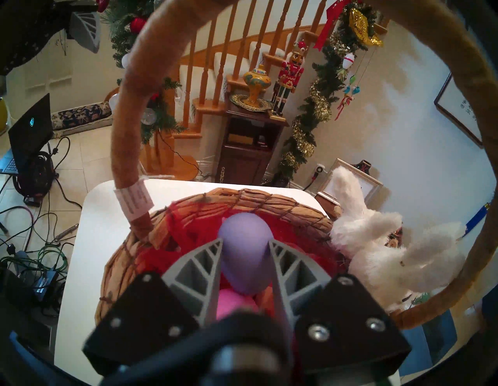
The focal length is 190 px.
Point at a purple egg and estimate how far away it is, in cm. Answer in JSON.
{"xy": [244, 258], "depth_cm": 11.2}
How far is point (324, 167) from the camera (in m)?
1.330
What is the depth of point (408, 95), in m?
0.867
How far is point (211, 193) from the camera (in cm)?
19.1
